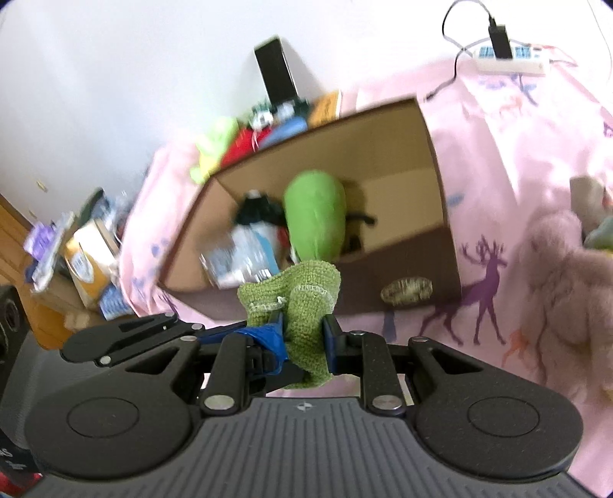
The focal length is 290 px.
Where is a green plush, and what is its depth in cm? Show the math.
Pixel: (313, 199)
Edge pixels: (286, 216), (345, 216)
Size in the image = 345 - 286 = 59 px
True size: about 6.9 cm
Distance from the camera = focal length * true size / size in the image = 290 * 6.9 / 59 = 33.9 cm
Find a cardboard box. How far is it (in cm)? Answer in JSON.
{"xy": [379, 151], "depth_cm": 34.3}
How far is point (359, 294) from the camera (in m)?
0.23
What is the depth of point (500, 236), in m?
0.24
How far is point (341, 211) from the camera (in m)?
0.33
